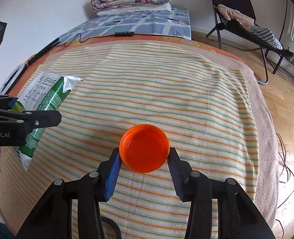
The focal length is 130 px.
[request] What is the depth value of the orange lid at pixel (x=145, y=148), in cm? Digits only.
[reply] 12.0
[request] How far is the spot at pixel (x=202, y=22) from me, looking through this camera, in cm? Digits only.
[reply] 106.0
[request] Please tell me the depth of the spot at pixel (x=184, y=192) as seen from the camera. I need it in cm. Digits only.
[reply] 6.6
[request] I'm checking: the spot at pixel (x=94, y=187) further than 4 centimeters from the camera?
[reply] yes
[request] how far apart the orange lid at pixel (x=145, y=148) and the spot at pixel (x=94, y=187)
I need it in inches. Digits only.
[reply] 2.5
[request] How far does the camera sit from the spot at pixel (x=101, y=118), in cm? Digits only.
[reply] 16.0
